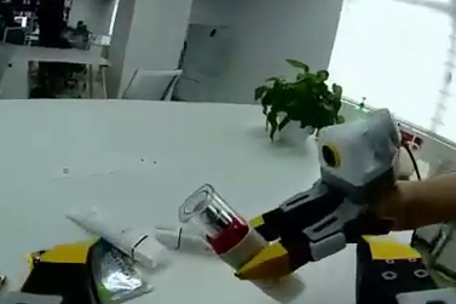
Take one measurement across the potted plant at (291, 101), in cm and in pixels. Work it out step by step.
Real size ≈ 28.3 cm
Edges: (265, 115), (326, 84)
Size in the image = √((326 - 265)² + (115 - 84)²) = 68 px
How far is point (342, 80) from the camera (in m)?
2.366
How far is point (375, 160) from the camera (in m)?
0.200
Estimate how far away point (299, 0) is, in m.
2.585
